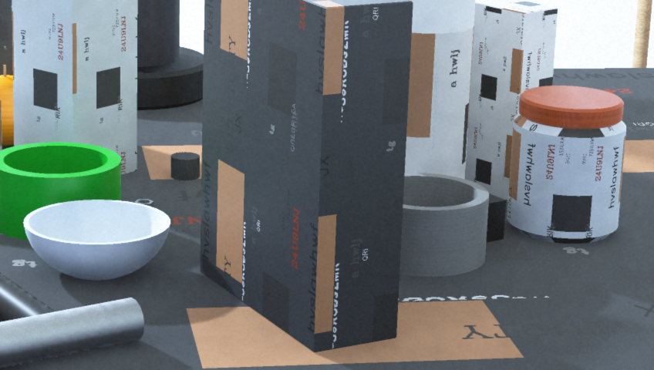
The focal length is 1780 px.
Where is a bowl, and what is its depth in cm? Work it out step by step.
Location: (96, 229)
Edge pixels: (28, 239), (165, 239)
Span in the image = 165 - 28 = 137 px
Actual span ~ 9.1 cm
Distance = focal length * actual span / span in the image = 1780 * 9.1 / 137 = 118.2 cm
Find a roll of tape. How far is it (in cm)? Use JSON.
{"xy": [53, 188], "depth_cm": 126.1}
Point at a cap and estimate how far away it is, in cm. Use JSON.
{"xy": [185, 166], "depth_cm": 142.8}
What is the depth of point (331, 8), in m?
1.03
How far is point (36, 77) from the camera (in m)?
1.40
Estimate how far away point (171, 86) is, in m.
1.65
